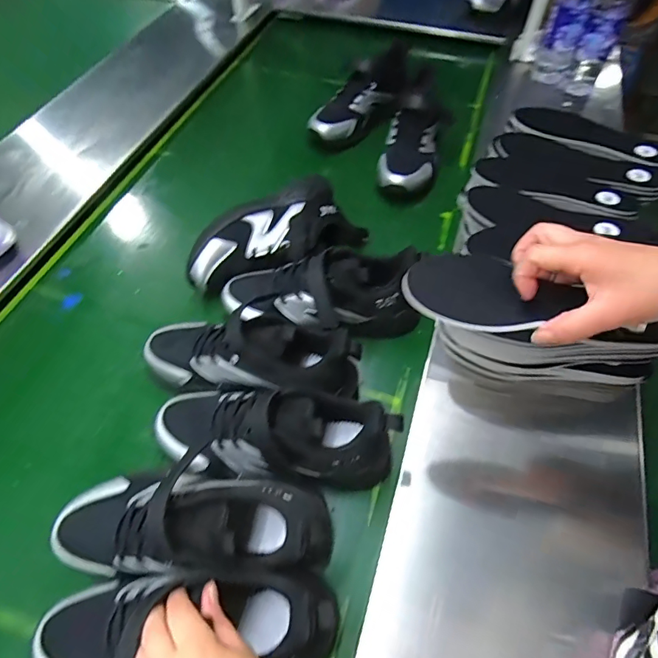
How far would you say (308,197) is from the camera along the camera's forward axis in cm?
62.0

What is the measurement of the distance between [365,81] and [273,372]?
55.6 cm

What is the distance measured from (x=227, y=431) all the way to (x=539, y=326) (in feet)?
0.972

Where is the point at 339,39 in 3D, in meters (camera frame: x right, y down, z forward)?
(0.024, -0.666, 1.034)

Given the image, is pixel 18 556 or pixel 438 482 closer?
pixel 18 556

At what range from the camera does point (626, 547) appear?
1.933 ft

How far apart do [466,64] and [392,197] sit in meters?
0.512

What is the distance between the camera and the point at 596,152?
0.662 m

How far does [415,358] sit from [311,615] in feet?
1.062

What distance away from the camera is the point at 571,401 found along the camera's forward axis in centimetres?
54.1

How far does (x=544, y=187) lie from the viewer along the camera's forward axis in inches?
23.32

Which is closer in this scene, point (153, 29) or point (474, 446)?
point (474, 446)

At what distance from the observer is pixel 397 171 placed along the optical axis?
2.231 ft

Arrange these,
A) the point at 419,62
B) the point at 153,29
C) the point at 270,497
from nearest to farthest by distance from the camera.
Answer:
1. the point at 270,497
2. the point at 419,62
3. the point at 153,29

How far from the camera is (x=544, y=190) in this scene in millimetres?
592

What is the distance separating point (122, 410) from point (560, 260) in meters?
0.486

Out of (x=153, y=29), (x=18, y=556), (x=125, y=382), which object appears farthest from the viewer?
(x=153, y=29)

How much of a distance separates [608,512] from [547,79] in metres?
0.774

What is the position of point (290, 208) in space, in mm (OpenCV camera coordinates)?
(-51, -162, 604)

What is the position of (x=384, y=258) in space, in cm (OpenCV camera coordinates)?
(6.6, -8.4, 53.6)

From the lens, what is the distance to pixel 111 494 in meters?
0.421

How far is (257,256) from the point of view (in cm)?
58.7

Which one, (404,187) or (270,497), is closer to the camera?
(270,497)
